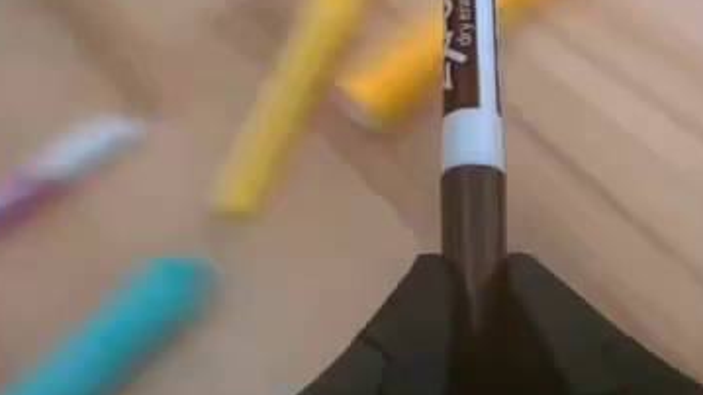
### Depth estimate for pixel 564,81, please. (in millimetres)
210 millimetres

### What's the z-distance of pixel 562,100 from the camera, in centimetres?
20.7 centimetres

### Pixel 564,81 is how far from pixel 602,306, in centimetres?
7.9 centimetres

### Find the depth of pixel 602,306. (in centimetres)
17.5 centimetres

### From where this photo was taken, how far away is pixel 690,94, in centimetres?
20.2 centimetres

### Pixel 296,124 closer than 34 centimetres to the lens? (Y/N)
Y

